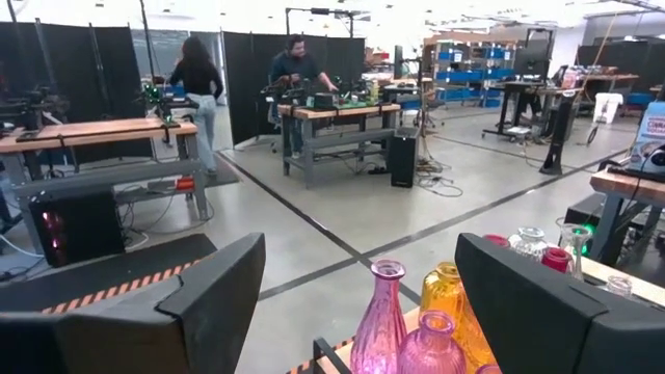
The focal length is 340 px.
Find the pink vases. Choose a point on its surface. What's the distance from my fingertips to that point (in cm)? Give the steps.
Where the fingertips would meet: at (365, 248), depth: about 11.0 cm
Pink vases: at (381, 322), depth: about 34.1 cm
Ahead = object depth - fingertip depth = 34.1 - 11.0 = 23.1 cm
Right of the fingertips: about 3.8 cm
Down from the fingertips: about 11.6 cm
Straight-line distance = sqrt(ahead^2 + right^2 + down^2) = sqrt(23.1^2 + 3.8^2 + 11.6^2) = 26.1 cm
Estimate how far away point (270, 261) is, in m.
2.416
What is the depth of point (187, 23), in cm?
458.6
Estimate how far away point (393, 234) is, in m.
2.796
